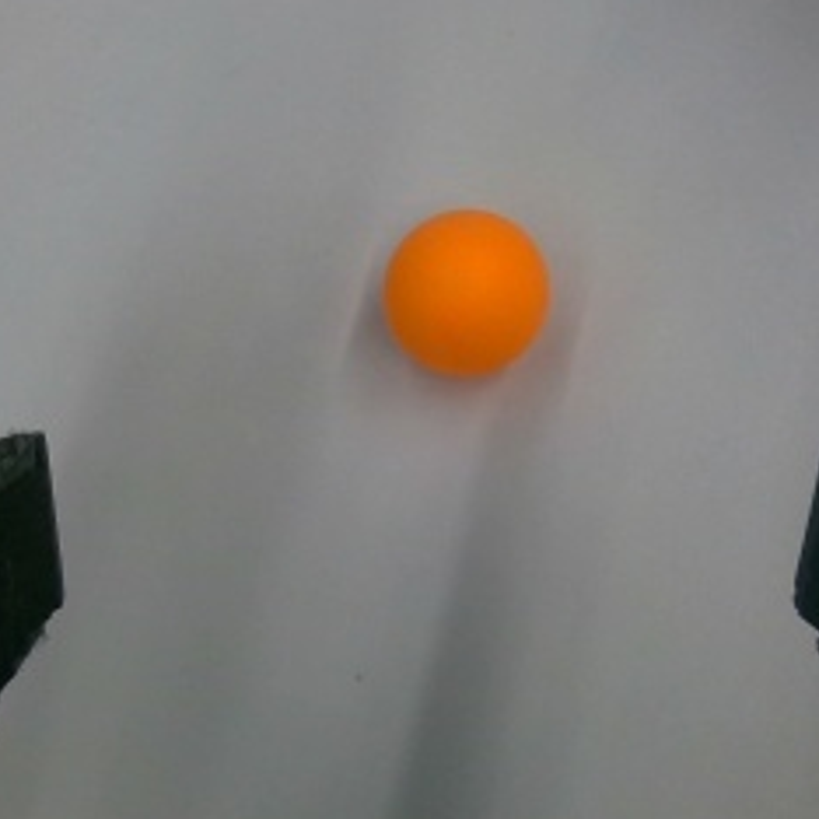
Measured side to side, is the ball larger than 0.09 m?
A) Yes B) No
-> B
